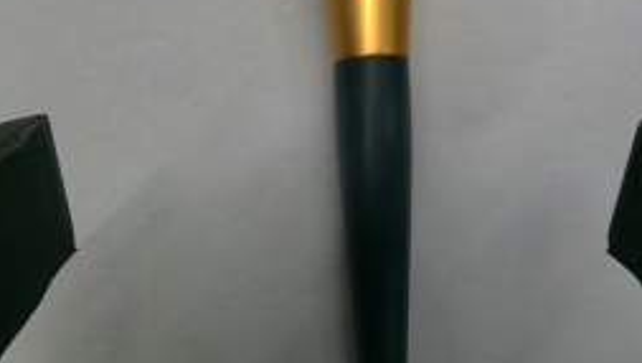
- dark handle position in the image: x=374, y=265
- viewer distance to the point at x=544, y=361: 0.137 m
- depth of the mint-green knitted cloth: No mint-green knitted cloth in view
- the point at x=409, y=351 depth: 0.136 m
